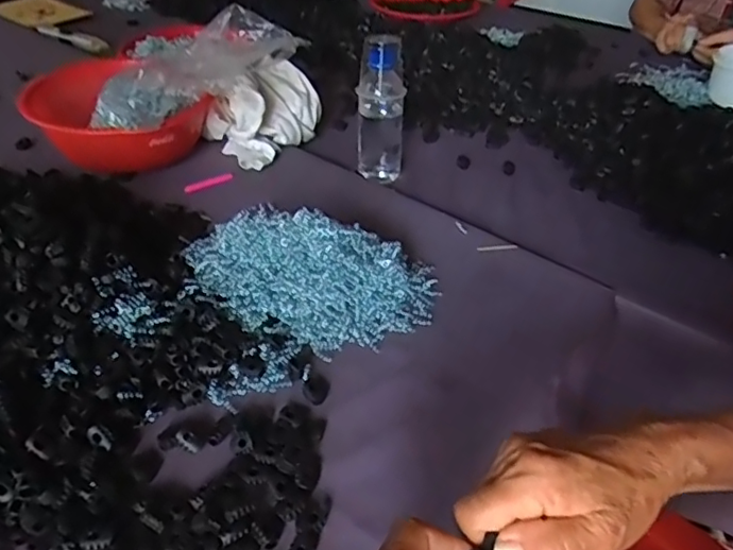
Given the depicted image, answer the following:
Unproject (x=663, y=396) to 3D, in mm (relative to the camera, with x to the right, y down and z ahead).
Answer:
(326, 133, 664)

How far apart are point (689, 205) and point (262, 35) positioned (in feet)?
1.970

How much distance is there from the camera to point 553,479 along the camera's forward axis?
0.943ft

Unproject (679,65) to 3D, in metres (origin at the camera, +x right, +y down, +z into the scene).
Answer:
(0.633, -0.424, 1.224)

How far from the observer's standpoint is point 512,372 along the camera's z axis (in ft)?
1.834

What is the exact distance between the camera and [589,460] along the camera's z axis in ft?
0.967

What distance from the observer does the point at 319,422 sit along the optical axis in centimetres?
49.4

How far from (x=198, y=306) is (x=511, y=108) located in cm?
67.0

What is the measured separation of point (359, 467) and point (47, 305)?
28.5 centimetres

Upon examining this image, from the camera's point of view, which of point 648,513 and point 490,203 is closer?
point 648,513

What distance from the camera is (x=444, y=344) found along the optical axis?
1.856ft

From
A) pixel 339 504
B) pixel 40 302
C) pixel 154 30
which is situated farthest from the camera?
pixel 154 30

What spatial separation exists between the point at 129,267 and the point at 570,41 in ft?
3.753

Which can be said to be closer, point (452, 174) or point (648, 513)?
point (648, 513)

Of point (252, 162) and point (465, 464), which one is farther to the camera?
point (252, 162)

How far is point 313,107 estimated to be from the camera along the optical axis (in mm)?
887

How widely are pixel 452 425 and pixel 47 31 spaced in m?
1.208

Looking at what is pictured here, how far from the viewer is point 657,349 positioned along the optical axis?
65.2 centimetres

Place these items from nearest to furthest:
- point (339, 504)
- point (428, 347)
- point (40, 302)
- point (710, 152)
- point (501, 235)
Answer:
point (339, 504), point (40, 302), point (428, 347), point (501, 235), point (710, 152)

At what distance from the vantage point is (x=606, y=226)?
761 millimetres

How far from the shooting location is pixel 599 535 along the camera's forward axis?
0.920 ft

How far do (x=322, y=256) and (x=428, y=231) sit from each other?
0.177 m

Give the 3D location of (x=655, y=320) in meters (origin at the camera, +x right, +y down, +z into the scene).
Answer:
(0.305, 0.048, 0.637)
